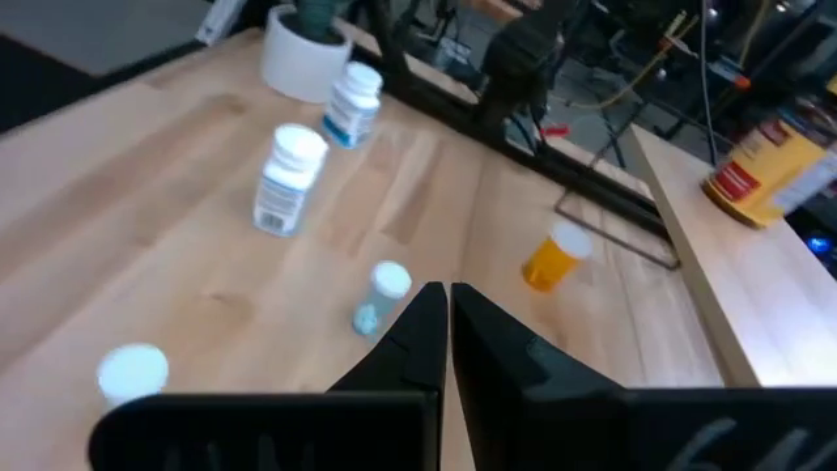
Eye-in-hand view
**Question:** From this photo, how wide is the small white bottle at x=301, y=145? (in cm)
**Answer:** That'd be about 3.6 cm.

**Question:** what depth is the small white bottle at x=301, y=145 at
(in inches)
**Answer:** I'd estimate 12.6 in.

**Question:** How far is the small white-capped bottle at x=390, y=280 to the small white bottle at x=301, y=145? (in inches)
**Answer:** About 4.8 in apart.

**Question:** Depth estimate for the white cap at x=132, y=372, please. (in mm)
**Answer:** Approximately 190 mm.

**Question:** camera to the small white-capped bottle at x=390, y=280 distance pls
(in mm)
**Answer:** About 294 mm from the camera.

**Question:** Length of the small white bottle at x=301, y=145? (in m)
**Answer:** Maybe 0.094 m.

